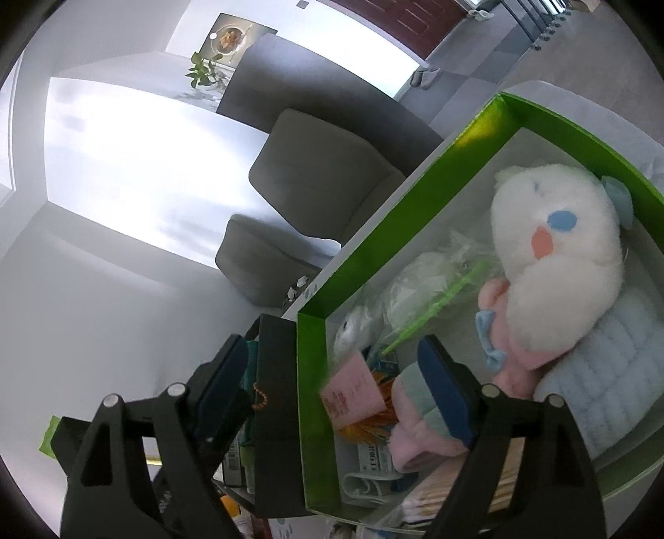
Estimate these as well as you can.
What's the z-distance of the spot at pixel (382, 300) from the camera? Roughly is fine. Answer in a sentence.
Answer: The range from the camera to the spot at pixel (382, 300) is 22 cm.
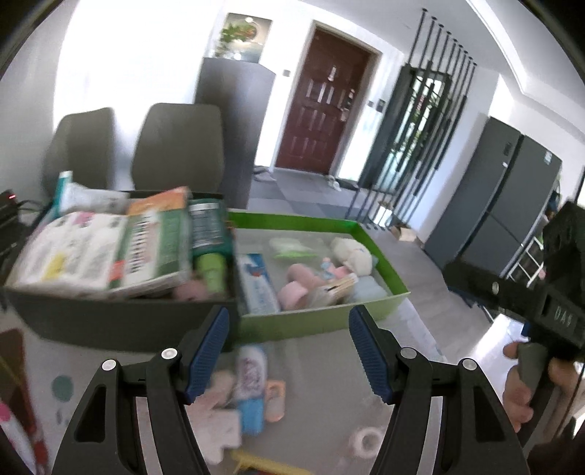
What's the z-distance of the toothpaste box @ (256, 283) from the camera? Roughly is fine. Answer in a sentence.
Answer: The range from the camera to the toothpaste box @ (256, 283) is 31 cm.
